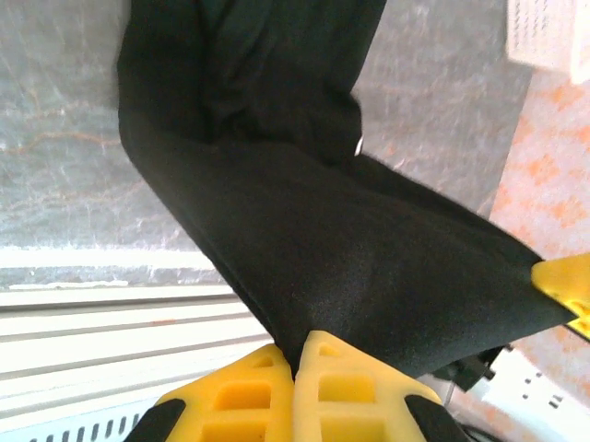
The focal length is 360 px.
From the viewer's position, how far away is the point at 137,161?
0.808 ft

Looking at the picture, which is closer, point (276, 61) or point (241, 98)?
point (241, 98)

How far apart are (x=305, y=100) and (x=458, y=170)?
34.3 cm

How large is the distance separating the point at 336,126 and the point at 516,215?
0.537 metres

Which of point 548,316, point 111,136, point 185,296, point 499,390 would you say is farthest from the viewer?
point 499,390

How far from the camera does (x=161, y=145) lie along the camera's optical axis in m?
0.244

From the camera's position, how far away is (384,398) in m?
0.064

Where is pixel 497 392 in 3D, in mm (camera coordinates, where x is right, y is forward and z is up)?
(233, 405, -193)

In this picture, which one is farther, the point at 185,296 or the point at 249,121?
the point at 185,296

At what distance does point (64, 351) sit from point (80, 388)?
0.126 feet

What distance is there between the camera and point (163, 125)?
0.829 ft

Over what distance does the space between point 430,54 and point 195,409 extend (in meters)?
0.498

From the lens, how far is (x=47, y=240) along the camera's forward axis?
9.84 inches

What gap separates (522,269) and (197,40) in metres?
0.277

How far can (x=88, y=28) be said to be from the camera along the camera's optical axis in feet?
0.764

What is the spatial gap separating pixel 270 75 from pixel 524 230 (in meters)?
0.623

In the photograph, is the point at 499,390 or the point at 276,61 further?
the point at 499,390

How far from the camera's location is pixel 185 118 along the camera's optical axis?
264 mm

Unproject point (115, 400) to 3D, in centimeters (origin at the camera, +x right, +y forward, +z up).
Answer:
(-15.1, 31.0, -15.4)

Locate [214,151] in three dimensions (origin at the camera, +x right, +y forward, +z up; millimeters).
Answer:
(-56, 268, 52)

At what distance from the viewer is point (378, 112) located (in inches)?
16.52

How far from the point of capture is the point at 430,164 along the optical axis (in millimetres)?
512

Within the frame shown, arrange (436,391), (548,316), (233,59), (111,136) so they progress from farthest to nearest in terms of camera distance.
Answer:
(436,391) → (233,59) → (111,136) → (548,316)
